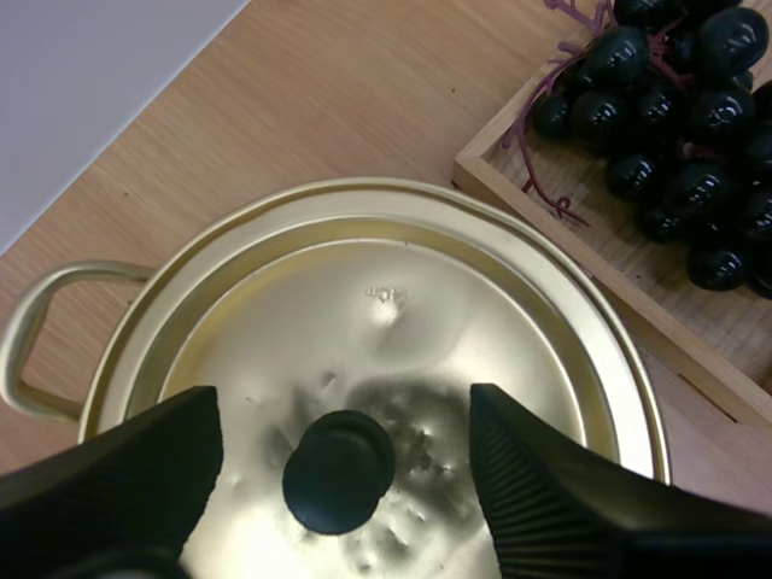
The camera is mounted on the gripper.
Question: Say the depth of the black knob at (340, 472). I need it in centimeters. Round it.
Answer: The depth of the black knob at (340, 472) is 11 cm.

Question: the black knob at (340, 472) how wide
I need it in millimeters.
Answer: The black knob at (340, 472) is roughly 23 mm across.

